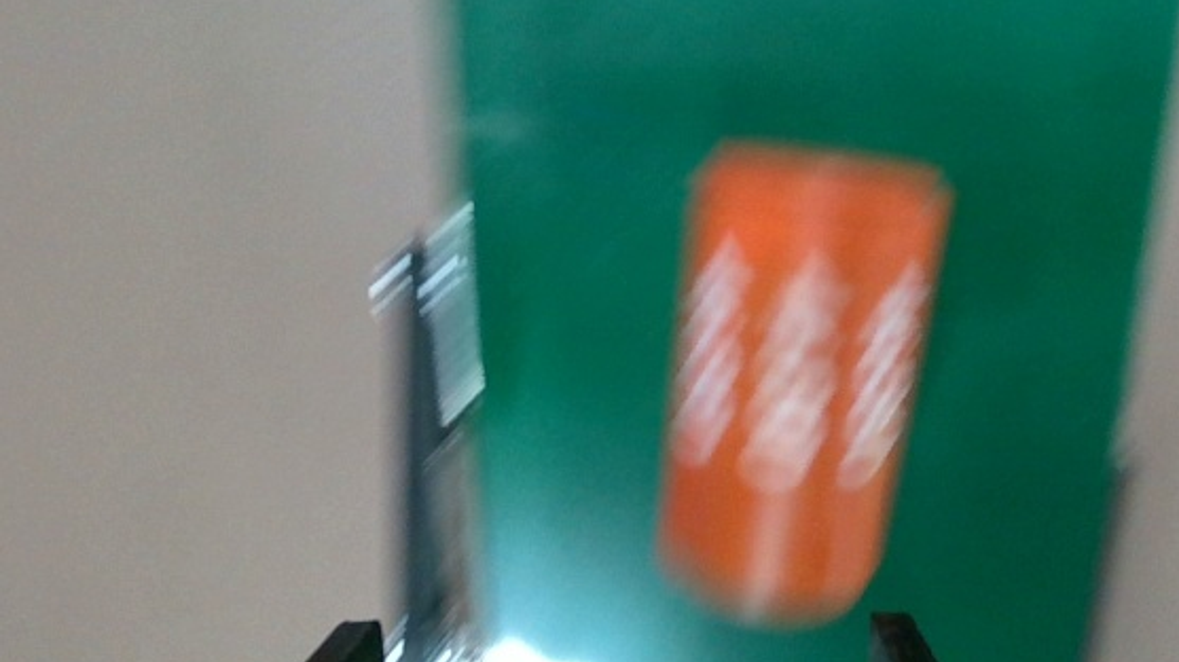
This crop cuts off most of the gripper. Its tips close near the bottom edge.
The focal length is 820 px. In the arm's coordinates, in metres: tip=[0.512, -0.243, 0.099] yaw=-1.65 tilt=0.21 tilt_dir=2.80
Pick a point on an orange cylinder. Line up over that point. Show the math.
Orange cylinder: at (815, 244)
Going straight down, the gripper lands at: (648, 544)
Offset right in the picture ≈ 0.035 m
Offset up in the picture ≈ 0.079 m
Picture right, in the arm's axes = (cos(yaw), sin(yaw)) = (cos(-1.65), sin(-1.65)) = (-0.079, -0.997)
Picture up, in the arm's axes = (-sin(yaw), cos(yaw)) = (0.997, -0.079)
Move = offset right × picture right + offset up × picture up = 0.035 × (-0.079, -0.997) + 0.079 × (0.997, -0.079) = (0.076, -0.041) m
New position = tip + move = (0.512, -0.243) + (0.076, -0.041) = (0.588, -0.284) m
Distance to move = √(0.076² + (-0.041)²) = 0.086 m
Lined up already (within 0.02 m)? 0.086 ≥ 0.02, so no
